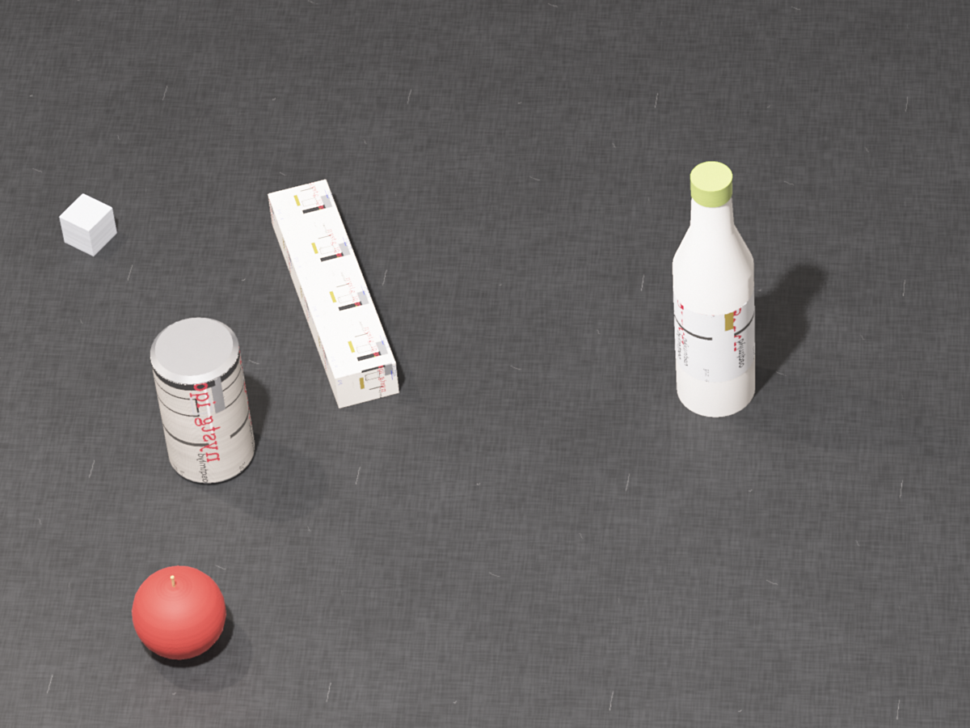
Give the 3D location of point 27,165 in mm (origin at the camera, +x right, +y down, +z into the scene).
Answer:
(-376, -163, 3179)

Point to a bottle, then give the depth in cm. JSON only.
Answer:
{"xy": [714, 302], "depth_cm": 285.7}

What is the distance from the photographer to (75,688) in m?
2.816

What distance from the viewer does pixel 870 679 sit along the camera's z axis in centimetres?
277.9

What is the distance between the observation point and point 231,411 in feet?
9.474

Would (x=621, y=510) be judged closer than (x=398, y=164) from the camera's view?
Yes

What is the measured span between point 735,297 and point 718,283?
0.022m

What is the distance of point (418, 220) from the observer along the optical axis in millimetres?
3111

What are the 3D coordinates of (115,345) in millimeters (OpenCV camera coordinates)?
(-291, -14, 3039)

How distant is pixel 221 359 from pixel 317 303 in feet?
0.552

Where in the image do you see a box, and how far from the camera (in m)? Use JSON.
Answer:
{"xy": [333, 294], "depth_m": 3.012}

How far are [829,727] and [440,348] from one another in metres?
0.471

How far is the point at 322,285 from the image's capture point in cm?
301.9

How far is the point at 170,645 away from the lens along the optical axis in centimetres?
279.1

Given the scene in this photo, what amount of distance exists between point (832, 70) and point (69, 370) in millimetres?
683

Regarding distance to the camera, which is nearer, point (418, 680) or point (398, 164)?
point (418, 680)

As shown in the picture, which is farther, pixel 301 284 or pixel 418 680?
pixel 301 284

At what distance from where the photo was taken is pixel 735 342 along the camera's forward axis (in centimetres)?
289.6

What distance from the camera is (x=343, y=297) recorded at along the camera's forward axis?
301.0 centimetres
